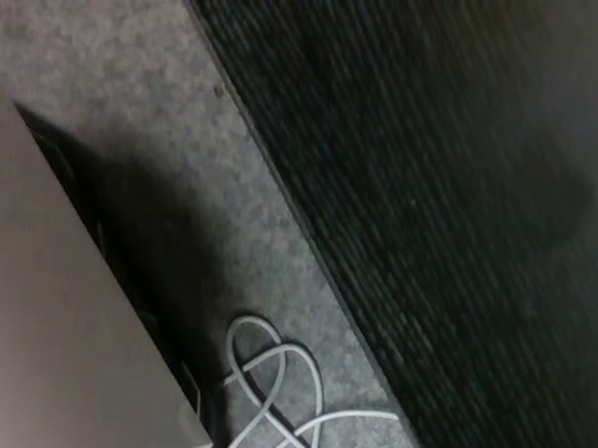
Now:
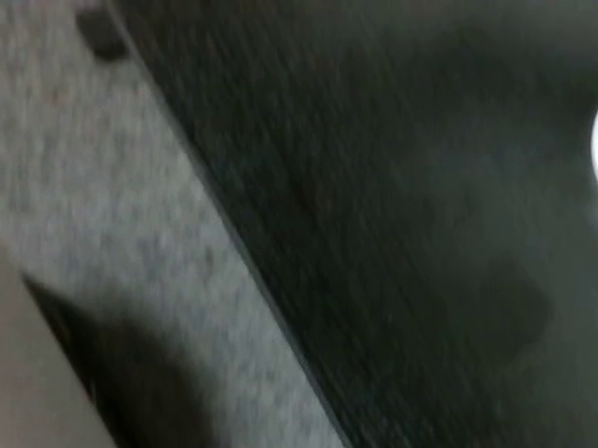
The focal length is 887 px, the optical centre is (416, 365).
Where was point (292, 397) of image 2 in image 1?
[306, 245]
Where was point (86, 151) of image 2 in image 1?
out of view
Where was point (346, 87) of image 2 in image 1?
out of view
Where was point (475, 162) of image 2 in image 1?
[515, 21]
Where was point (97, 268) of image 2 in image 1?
[101, 99]
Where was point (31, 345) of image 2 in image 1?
[33, 187]
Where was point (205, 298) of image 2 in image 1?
[215, 136]
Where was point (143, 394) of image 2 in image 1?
[153, 237]
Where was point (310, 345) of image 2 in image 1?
[323, 233]
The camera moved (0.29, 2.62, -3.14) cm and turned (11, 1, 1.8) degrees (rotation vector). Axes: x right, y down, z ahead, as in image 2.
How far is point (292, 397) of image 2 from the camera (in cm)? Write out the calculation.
Match in image 1: (306, 245)
Lens distortion: small
With the camera's turn undone = (306, 245) rotated by (-11, -1, -1.8) degrees = (290, 420)
Disparity in y = 420 - 397 = 23 px
Pixels from centre = 420 - 365 = 55 px
Depth = (focal length * move down - pixels from centre * move ahead) / disparity = (887 * 2.62 - 55 * (-3.14)) / 23 = (2323.94 - (-172.7)) / 23 = 2496.64 / 23 = 108.5 cm
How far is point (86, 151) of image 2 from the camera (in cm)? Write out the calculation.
Match in image 1: out of view, so can't triangulate
Depth by eye ≈ 110.9 cm
